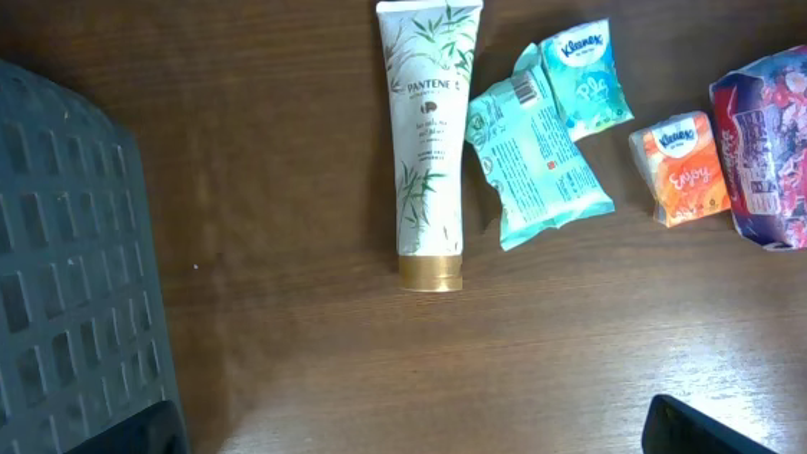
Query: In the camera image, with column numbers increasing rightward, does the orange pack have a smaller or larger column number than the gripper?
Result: larger
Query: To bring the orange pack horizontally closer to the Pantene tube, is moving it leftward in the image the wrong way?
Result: no
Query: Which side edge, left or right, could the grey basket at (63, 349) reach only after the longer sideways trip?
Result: right
